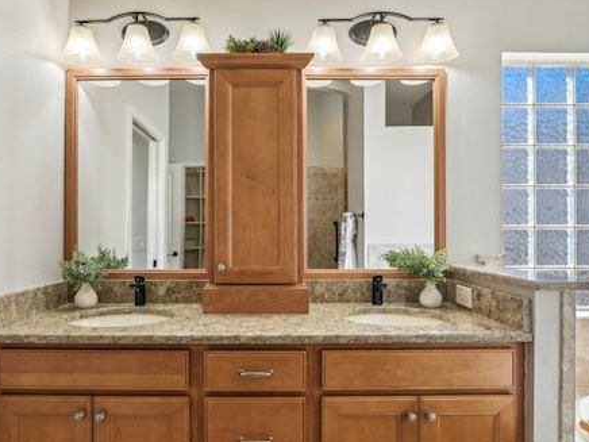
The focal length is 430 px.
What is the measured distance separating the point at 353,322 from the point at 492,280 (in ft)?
1.80

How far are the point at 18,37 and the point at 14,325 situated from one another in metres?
1.07

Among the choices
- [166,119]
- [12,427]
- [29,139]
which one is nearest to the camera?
[12,427]

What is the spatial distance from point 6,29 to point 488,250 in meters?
2.19

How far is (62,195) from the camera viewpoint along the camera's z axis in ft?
6.24

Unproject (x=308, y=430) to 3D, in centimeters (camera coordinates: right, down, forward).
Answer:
(4, 68, 136)

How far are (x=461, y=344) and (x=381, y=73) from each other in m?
1.27

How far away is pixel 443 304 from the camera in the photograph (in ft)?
6.42

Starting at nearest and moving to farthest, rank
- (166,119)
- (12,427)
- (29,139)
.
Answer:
(12,427)
(29,139)
(166,119)

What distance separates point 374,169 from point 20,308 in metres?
1.58

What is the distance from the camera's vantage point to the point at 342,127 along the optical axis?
202 cm

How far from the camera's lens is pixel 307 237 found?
1.97 m

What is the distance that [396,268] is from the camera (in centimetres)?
201

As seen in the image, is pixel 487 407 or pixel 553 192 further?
pixel 553 192

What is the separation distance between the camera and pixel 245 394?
4.44 ft

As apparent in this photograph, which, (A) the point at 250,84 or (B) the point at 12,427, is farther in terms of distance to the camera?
(A) the point at 250,84

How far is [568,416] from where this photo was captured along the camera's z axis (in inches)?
55.3

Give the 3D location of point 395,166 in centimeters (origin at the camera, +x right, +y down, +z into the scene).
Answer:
(46, -25, 204)

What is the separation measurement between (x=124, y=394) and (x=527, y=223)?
76.7 inches

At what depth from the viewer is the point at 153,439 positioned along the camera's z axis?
132 cm

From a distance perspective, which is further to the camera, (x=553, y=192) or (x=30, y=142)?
(x=553, y=192)

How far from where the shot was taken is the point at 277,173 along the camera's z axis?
1.75 meters

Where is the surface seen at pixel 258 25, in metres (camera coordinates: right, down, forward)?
(-0.18, -0.93, 2.06)
